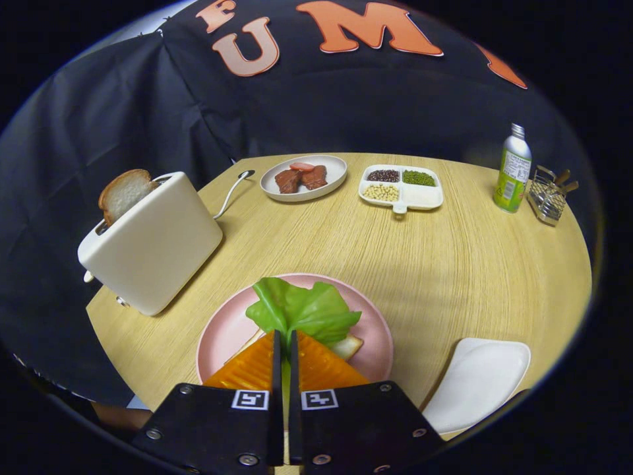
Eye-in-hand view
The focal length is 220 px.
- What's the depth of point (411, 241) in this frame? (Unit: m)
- 0.296 metres
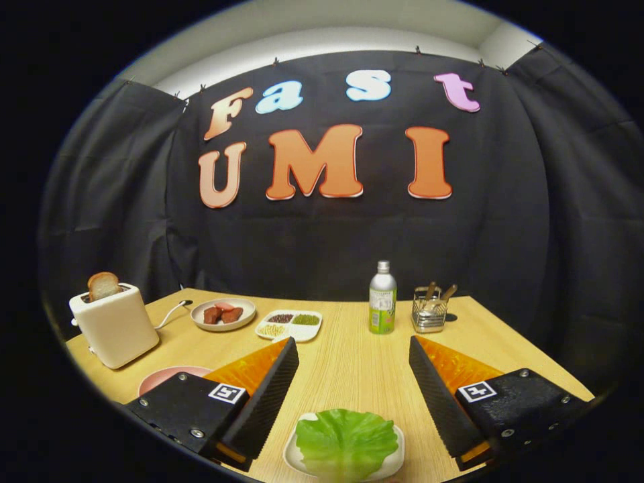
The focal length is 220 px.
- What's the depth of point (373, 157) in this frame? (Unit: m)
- 0.713 metres
